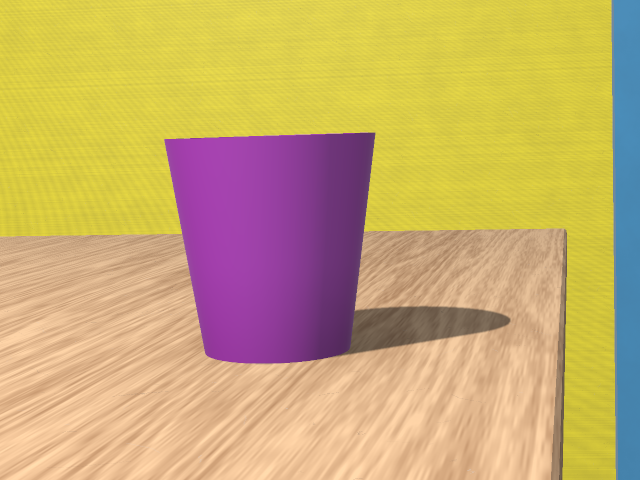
Seen from the camera, of the cup seen at (273, 240) and point (370, 263) the further one is point (370, 263).
Looking through the camera, point (180, 291) is about 68.4 cm away.
The distance from the camera to point (456, 86) exceeds that to point (355, 360) by 248.9 cm.
